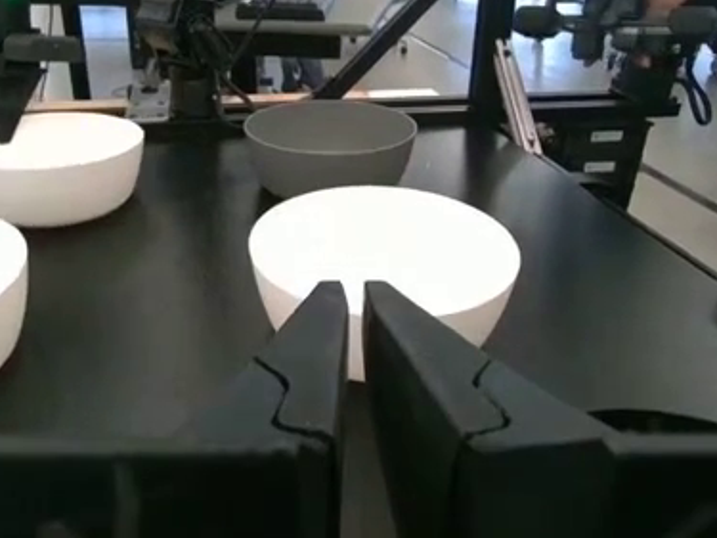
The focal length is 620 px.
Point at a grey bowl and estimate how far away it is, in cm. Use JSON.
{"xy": [352, 131], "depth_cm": 62.7}
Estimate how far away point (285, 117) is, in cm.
62.4
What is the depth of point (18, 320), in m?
0.340
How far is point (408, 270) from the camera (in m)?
0.423
